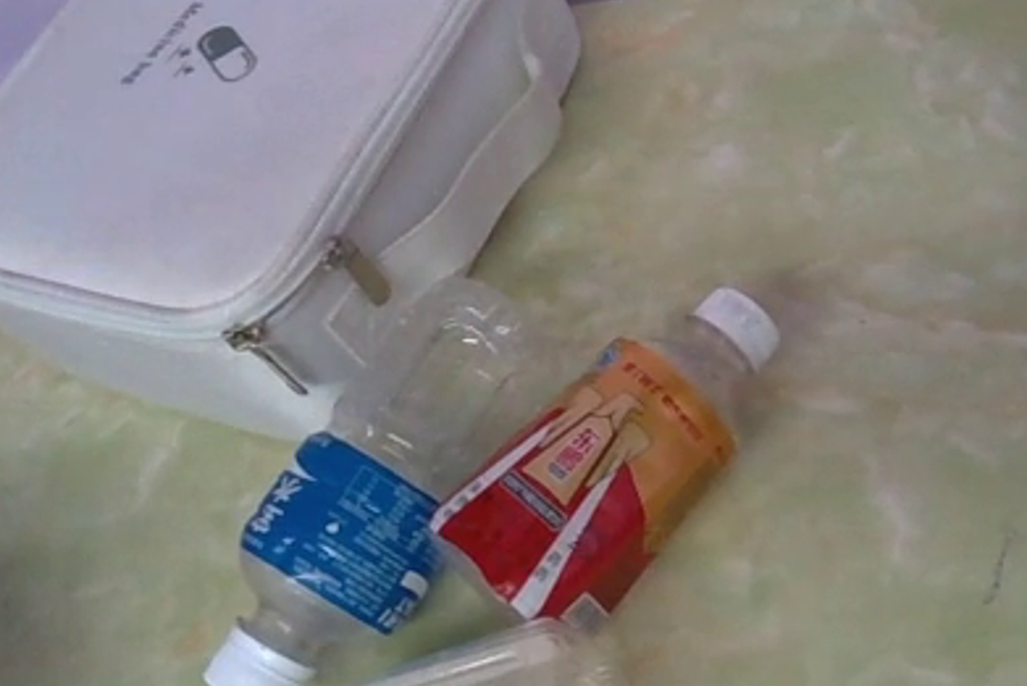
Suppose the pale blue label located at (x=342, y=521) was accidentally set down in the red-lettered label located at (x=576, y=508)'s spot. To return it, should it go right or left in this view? left
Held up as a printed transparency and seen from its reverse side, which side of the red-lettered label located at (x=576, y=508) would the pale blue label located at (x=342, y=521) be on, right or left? right
